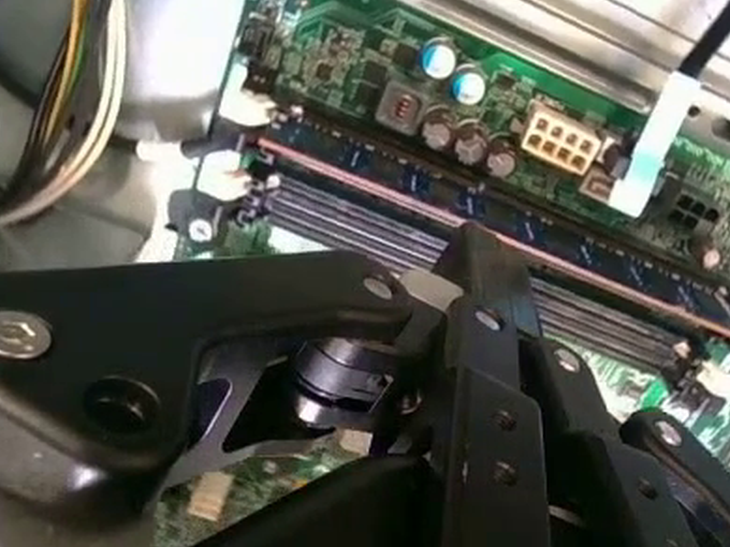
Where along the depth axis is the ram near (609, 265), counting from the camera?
0.180 m
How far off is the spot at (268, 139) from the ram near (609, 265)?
0.088 m
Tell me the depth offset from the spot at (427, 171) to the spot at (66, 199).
0.037 m
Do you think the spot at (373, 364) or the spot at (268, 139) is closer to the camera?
the spot at (373, 364)
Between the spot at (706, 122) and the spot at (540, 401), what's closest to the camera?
the spot at (540, 401)
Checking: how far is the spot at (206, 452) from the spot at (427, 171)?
0.111 m
